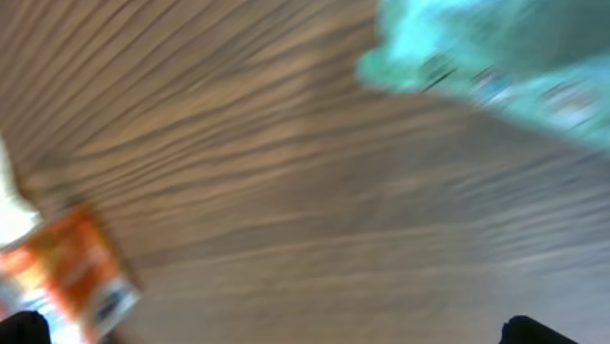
Operator: In three-dimensional space, how far apart are the point at x=425, y=170 and the point at x=236, y=268, in inches? Round it. Just the number.
Robot: 5
Operator: What's the z-distance of the point at x=84, y=66 from the camera, in inches? Round it. Just the number.
Robot: 9
Operator: closer one? the point at x=568, y=94 / the point at x=236, y=268
Robot: point at x=568, y=94
